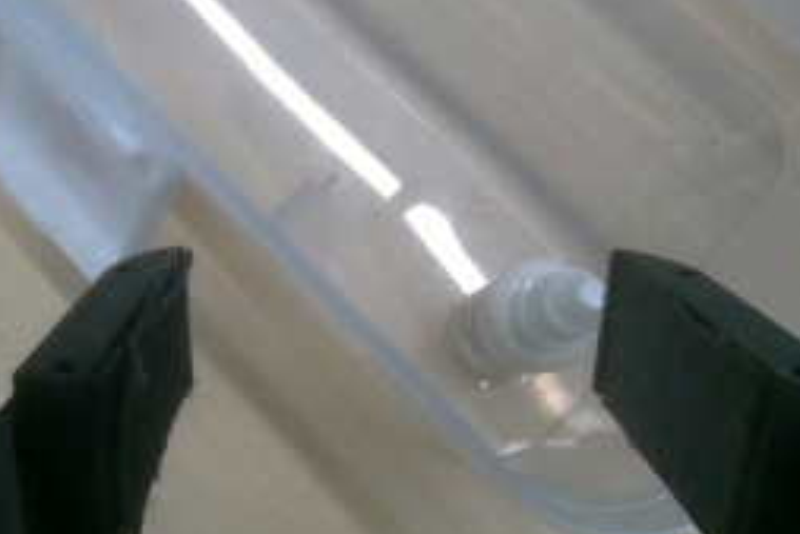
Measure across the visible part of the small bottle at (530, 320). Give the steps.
Physical span ~ 3.4 cm
Opposite edges: (521, 265), (539, 371)
Span in pixels = sqrt((539 - 521)**2 + (371 - 265)**2) = 108 px
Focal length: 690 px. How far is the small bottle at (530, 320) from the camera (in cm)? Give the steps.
Distance from the camera = focal length * physical span / span in pixels = 690 * 3.4 / 108 = 21.7 cm
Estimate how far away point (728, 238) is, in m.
0.243
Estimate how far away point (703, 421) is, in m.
0.079
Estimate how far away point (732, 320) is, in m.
0.078
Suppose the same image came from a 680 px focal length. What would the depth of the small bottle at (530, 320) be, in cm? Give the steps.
Distance from the camera = focal length * physical span / span in pixels = 680 * 3.4 / 108 = 21.4 cm
